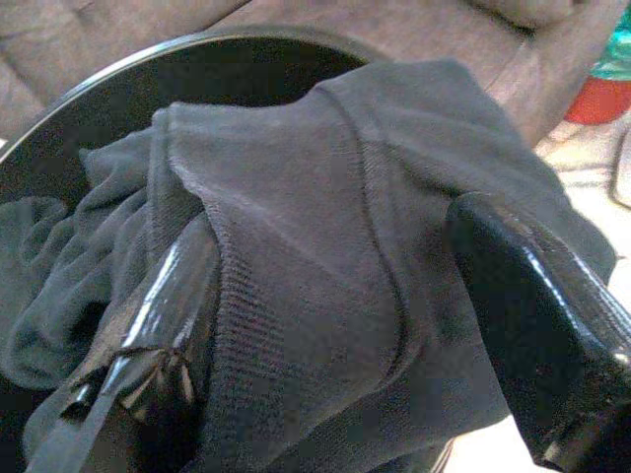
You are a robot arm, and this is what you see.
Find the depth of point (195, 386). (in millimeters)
63 mm.
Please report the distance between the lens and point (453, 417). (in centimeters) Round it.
10 cm.
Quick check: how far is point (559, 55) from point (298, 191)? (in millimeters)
692 mm.
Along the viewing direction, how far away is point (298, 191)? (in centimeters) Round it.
11 cm.
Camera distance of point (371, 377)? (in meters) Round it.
0.09 m.
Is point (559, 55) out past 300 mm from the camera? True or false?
True.
